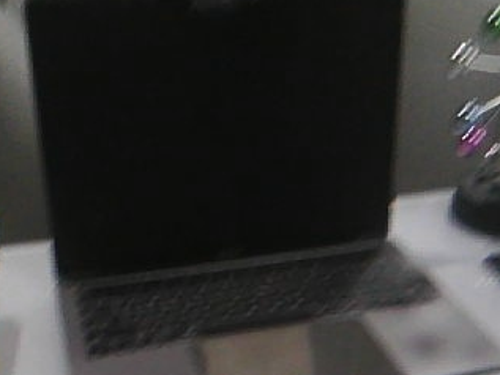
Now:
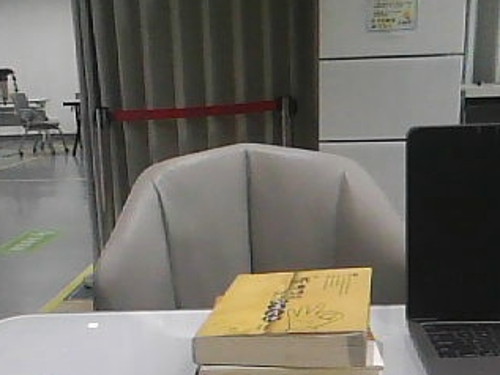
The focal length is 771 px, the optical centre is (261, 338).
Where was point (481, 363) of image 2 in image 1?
[142, 361]
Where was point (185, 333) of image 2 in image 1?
out of view
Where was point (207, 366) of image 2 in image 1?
out of view
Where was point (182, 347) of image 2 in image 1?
out of view
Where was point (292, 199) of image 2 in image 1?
out of view
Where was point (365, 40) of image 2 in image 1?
out of view
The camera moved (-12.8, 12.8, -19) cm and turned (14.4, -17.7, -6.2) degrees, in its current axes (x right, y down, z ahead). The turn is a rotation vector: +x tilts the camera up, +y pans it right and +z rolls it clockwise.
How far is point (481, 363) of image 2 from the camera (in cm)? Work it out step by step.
In image 1: (142, 361)
Lens distortion: small
Corrected for the turn = (142, 361) rotated by (-14.4, 17.7, 6.2) degrees = (370, 561)
Shift in y = 561 − 363 = 198 px
Pixels from centre = 561 − 338 = 223 px
Depth = (focal length × move down − pixels from centre × move ahead) ÷ shift = (771 × 12.8 − 223 × (-19)) ÷ 198 = (9868.8 − (-4237)) ÷ 198 = 14105.8 ÷ 198 = 71.2 cm
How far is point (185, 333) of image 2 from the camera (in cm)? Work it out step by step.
In image 1: out of view, so can't triangulate
Depth ≈ 84.5 cm
